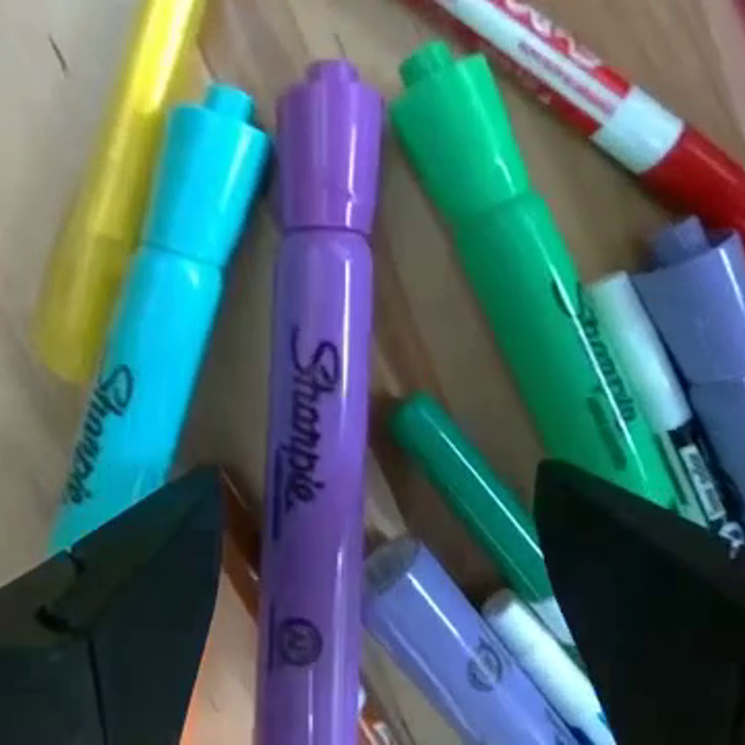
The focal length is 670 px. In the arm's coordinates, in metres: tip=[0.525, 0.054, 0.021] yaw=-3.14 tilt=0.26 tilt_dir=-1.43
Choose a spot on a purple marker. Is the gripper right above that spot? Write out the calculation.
Purple marker: at (317, 350)
Spot straight below the gripper: (383, 460)
Error right in the image ≈ -0.012 m
Error up in the image ≈ 0.023 m
Image right, in the arm's axes = (cos(yaw), sin(yaw)) = (cos(-3.14), sin(-3.14)) = (-1.000, -0.002)
Image up, in the arm's axes = (-sin(yaw), cos(yaw)) = (0.002, -1.000)
Move = error right * image right + error up * image up = -0.012 * (-1.000, -0.002) + 0.023 * (0.002, -1.000) = (0.012, -0.023) m
Goal = tip + move = (0.525, 0.054) + (0.012, -0.023) = (0.537, 0.031) m
Length of the move = sqrt(0.012^2 + (-0.023)^2) = 0.026 m
Lined up (within 0.02 m)? 0.026 >= 0.02, so no
